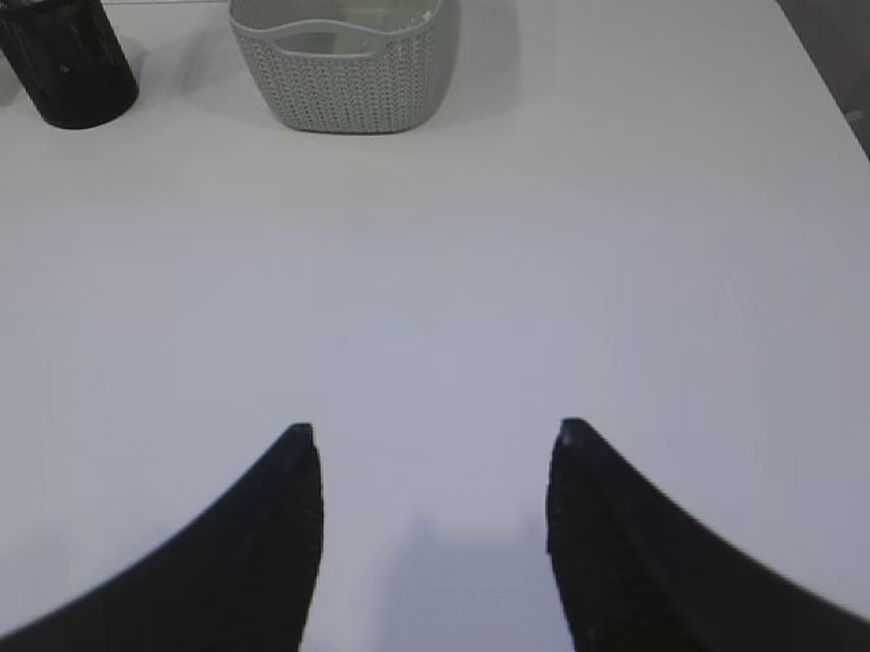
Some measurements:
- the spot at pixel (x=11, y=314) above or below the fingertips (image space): above
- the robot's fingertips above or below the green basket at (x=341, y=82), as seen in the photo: below
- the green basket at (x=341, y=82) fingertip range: 399mm
